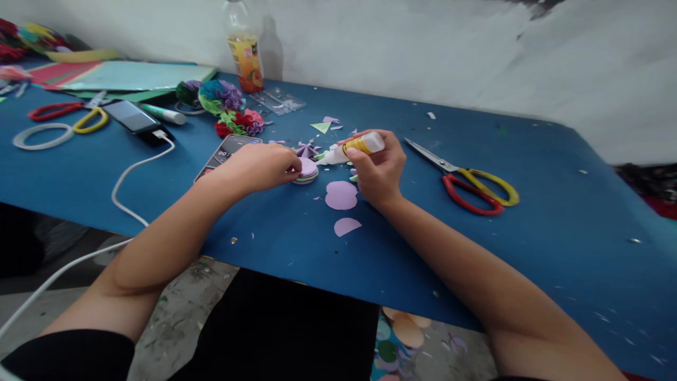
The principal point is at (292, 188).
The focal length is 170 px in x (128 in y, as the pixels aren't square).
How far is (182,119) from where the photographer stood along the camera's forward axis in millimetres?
361

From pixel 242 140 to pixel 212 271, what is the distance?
1.00m

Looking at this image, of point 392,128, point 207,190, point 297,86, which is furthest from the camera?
point 297,86

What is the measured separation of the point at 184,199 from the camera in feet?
0.59

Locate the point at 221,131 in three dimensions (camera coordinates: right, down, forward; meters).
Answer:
(-0.142, -0.153, 0.336)

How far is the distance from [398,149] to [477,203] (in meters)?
0.23

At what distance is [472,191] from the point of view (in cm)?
29.2

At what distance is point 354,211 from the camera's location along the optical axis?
0.27m

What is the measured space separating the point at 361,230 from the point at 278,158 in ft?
0.62

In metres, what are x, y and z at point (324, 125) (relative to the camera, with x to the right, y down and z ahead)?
(0.072, -0.188, 0.375)

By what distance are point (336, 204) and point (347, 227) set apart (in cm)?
4.8

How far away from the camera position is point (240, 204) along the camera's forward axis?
0.892ft

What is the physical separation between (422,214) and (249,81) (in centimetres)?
51.8

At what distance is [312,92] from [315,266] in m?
0.54

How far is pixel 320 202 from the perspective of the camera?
278 mm

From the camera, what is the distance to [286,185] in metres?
0.29

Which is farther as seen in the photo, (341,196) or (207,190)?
(341,196)

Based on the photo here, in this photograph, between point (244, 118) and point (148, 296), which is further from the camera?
point (244, 118)

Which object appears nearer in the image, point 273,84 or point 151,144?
point 151,144

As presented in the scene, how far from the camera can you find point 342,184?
11.57 inches

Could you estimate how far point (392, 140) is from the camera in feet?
0.63

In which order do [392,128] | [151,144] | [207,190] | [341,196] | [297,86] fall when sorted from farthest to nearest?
[297,86]
[392,128]
[151,144]
[341,196]
[207,190]

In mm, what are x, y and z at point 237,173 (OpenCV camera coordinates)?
(-59, -22, 179)
